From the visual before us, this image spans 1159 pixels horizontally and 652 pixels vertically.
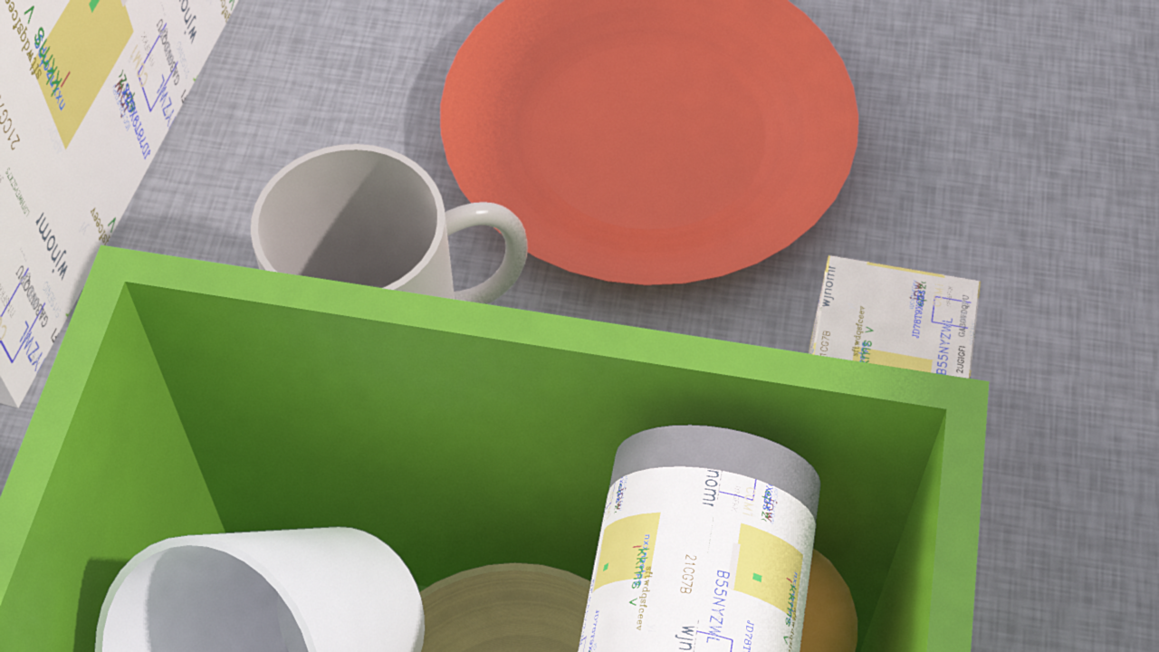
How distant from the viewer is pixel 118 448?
1.992 ft

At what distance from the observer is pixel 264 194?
74.4 cm

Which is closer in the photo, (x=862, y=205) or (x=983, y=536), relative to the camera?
(x=983, y=536)

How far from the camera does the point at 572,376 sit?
1.929ft

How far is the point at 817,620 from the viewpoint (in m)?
0.608

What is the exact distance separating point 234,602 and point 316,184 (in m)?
0.214

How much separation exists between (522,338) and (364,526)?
18.0 centimetres

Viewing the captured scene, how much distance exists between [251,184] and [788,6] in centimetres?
29.2

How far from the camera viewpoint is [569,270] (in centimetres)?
82.9

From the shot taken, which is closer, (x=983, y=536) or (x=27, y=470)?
(x=27, y=470)

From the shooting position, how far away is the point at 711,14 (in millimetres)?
927

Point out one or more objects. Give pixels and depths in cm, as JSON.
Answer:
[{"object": "plate", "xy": [651, 130], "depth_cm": 89.6}]

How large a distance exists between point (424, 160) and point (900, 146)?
243 mm

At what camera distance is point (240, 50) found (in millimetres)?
931

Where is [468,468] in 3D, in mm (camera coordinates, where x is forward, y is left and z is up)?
(660, 42, -54)

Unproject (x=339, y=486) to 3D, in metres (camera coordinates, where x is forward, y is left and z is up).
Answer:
(0.695, 0.095, -0.064)

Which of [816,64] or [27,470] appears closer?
[27,470]

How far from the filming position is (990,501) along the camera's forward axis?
789mm
